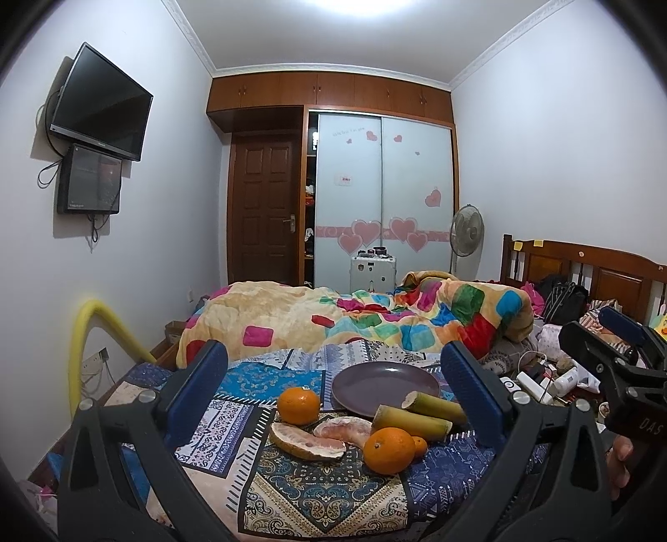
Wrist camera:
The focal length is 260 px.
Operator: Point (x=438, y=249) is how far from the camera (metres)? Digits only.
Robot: 2.36
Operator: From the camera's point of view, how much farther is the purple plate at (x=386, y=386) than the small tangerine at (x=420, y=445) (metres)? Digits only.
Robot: 0.18
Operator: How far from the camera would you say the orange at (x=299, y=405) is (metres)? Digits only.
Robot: 0.33
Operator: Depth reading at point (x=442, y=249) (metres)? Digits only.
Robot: 2.36
